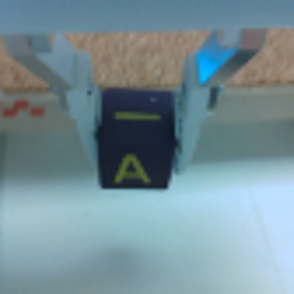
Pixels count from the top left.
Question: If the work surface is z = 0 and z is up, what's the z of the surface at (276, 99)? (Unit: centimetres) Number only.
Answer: 9.5

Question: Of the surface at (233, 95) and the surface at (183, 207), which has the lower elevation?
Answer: surface at (183, 207)

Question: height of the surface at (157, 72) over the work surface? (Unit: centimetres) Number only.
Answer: 10.7

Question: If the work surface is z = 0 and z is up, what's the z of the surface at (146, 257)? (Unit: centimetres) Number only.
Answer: 0.0

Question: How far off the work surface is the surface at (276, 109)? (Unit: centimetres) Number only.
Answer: 8.3

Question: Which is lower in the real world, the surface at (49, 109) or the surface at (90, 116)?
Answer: surface at (49, 109)

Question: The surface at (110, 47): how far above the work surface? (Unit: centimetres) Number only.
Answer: 10.7

